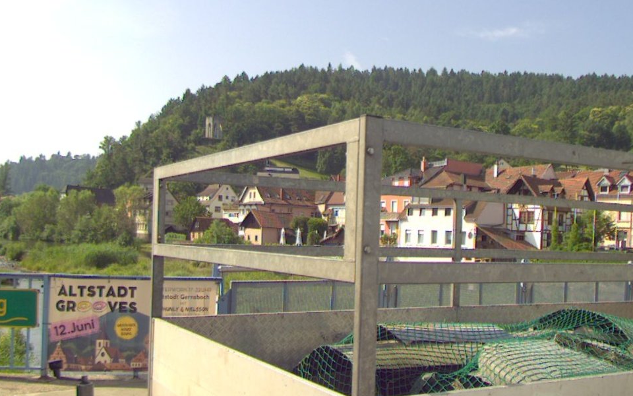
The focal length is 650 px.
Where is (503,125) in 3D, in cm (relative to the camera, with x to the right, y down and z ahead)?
(57, -21, 205)

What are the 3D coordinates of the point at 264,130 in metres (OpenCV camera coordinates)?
(-0.18, -0.22, 2.18)

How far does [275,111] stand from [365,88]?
1.28 ft

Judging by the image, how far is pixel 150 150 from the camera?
319cm

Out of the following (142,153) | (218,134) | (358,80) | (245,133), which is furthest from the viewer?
(142,153)

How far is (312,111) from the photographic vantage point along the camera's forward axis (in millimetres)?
1956

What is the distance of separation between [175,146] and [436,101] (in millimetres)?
1385

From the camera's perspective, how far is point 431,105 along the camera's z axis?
185 cm

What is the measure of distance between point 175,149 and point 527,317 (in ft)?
7.44

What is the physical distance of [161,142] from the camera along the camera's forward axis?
3.02m

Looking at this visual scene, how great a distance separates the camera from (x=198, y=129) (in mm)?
2627

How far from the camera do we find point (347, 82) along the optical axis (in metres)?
1.68

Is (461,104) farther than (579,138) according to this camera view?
No

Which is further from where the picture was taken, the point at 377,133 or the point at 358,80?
the point at 377,133

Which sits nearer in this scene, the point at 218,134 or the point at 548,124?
the point at 548,124

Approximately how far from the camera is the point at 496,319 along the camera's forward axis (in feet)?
12.5

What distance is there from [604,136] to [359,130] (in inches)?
43.6

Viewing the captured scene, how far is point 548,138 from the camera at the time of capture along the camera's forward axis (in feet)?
7.13

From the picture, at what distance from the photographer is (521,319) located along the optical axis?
3.96m

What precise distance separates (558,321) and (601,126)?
1617 millimetres

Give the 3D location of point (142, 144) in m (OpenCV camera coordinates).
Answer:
(-0.87, -0.26, 3.21)

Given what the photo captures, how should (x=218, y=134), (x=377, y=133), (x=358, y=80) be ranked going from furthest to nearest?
(x=218, y=134) → (x=377, y=133) → (x=358, y=80)

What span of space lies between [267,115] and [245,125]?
0.69 feet
